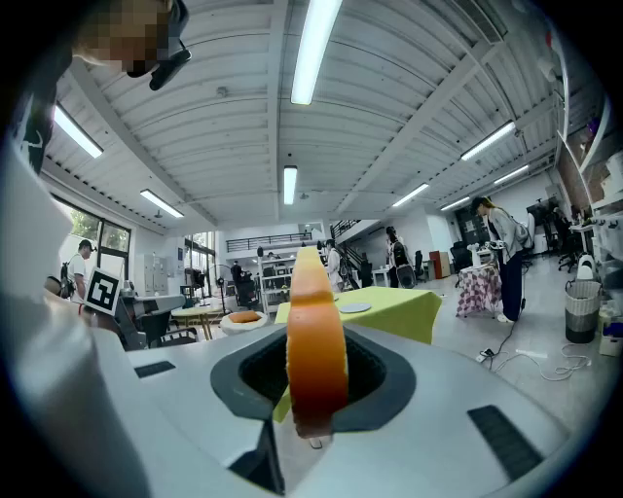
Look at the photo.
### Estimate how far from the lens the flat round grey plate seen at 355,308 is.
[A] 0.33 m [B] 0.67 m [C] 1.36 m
[B] 0.67 m

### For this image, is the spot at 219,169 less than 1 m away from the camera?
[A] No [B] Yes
[A] No

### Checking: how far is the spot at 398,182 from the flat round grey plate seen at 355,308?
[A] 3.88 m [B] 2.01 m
[A] 3.88 m

